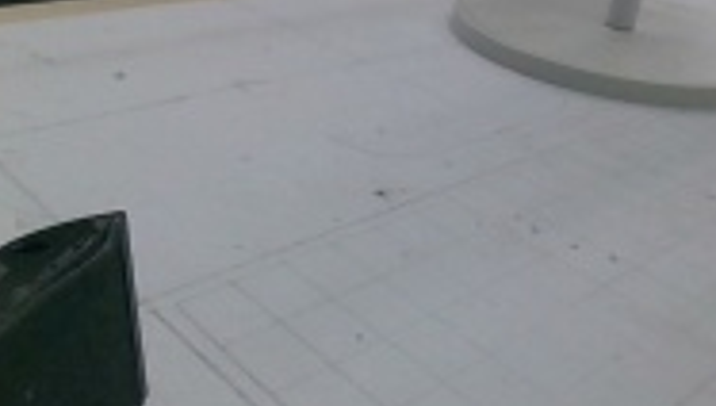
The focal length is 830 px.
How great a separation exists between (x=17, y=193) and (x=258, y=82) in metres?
0.145

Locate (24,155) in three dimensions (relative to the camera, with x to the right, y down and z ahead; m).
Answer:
(-0.125, -0.018, 0.325)

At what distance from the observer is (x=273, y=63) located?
43.7 centimetres

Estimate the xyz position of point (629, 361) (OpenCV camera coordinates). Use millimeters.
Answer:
(81, 47, 241)

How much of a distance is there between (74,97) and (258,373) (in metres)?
0.200

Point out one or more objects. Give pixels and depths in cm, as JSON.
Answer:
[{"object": "desk", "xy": [419, 327], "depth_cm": 24.8}]

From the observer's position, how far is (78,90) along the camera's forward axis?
0.384m

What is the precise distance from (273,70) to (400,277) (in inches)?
7.53

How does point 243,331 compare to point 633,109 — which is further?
point 633,109

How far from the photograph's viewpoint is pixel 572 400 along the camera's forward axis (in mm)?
224

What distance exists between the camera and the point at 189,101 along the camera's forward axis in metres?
0.383

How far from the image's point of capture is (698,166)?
371 millimetres

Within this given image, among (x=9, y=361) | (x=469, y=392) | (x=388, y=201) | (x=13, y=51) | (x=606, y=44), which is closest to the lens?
(x=9, y=361)

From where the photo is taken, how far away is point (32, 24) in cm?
45.7

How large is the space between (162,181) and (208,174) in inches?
0.71

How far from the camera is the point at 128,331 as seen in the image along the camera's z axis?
90 millimetres

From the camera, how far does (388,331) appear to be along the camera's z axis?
9.64 inches

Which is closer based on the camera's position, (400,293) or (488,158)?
(400,293)
